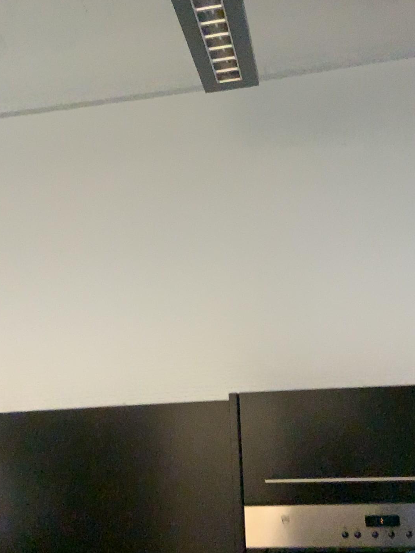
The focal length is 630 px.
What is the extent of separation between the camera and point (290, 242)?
6.60ft

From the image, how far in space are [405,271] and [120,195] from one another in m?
0.98

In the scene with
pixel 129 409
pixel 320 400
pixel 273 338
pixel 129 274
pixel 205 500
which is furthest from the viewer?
pixel 129 274

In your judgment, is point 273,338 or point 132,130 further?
point 132,130

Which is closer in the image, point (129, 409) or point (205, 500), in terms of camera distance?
point (205, 500)

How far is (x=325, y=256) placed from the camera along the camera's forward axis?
198 centimetres

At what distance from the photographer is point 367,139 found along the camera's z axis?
2.04 meters

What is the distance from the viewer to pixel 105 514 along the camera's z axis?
1583mm

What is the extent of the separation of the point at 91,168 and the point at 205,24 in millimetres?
886

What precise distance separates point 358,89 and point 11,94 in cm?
125

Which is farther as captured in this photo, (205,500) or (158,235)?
(158,235)

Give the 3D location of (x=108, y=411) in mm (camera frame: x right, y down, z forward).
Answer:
(-264, 363, 1672)

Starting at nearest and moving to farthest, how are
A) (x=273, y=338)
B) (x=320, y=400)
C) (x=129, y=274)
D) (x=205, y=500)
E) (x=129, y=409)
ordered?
(x=320, y=400)
(x=205, y=500)
(x=129, y=409)
(x=273, y=338)
(x=129, y=274)

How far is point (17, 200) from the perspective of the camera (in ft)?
7.35

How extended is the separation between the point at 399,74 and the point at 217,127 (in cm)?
62

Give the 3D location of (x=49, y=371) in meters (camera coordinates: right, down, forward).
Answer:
(-0.52, 0.31, 2.07)

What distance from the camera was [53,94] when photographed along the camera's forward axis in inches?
90.3

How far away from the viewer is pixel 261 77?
216 centimetres

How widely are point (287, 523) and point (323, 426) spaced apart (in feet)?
0.68

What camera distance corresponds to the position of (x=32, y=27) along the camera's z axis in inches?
93.9

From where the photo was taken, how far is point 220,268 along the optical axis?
2.04 metres

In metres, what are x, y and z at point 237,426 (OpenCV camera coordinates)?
(0.07, 0.36, 1.50)

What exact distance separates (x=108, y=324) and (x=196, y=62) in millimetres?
890
